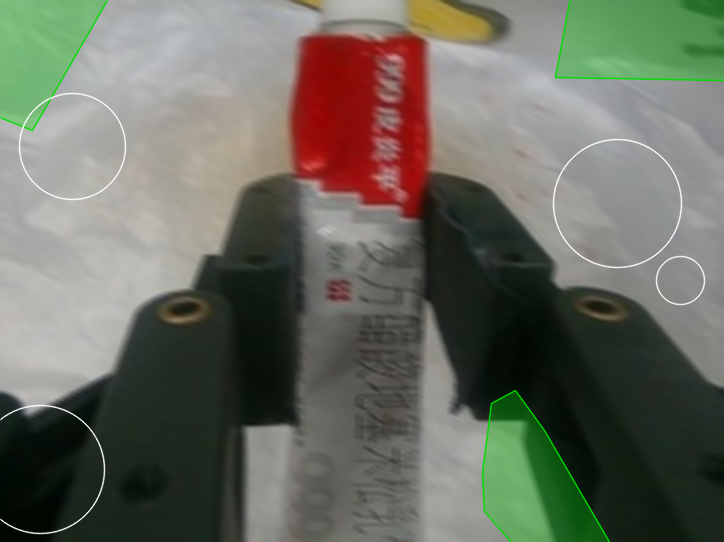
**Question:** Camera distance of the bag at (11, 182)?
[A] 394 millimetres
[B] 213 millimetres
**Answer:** [B] 213 millimetres

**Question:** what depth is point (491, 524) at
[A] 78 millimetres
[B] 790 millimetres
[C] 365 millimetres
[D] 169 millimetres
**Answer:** [D] 169 millimetres

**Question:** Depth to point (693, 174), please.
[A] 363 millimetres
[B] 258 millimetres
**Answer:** [B] 258 millimetres

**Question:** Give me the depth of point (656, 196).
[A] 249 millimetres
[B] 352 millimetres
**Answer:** [A] 249 millimetres

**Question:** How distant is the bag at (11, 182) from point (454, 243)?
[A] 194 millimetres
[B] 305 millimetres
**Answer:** [A] 194 millimetres

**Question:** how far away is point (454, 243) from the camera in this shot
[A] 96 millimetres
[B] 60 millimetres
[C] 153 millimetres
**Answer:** [A] 96 millimetres

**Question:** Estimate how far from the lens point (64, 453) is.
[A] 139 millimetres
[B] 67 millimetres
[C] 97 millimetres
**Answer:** [B] 67 millimetres

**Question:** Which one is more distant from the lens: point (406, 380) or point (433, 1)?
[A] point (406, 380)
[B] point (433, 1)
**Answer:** [B] point (433, 1)

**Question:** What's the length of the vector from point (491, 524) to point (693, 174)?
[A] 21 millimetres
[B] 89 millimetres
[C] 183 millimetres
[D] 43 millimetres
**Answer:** [C] 183 millimetres

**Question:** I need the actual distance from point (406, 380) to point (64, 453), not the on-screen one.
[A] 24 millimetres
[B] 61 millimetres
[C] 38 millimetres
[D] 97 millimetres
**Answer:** [B] 61 millimetres

